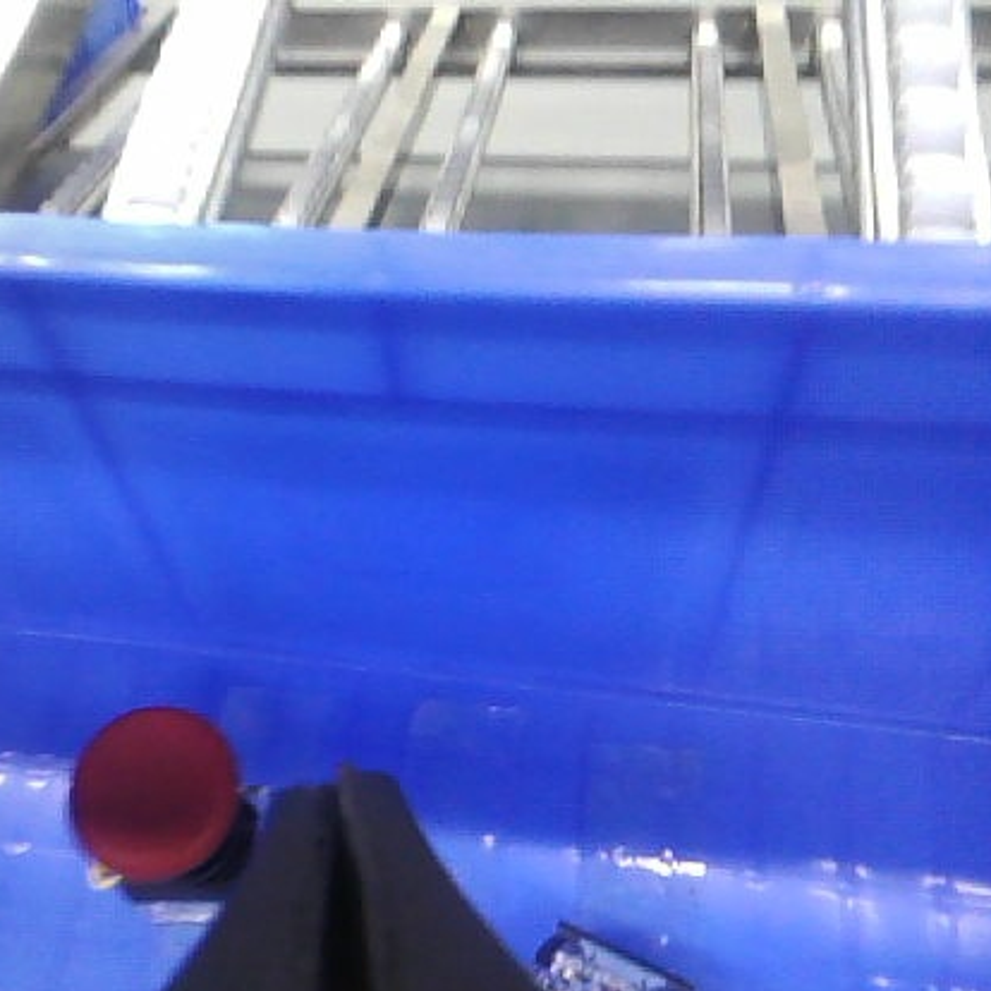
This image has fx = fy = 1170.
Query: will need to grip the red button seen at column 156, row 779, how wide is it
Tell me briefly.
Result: Around 3.5 centimetres across.
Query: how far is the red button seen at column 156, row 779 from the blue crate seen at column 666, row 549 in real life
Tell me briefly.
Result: ~11.6 centimetres
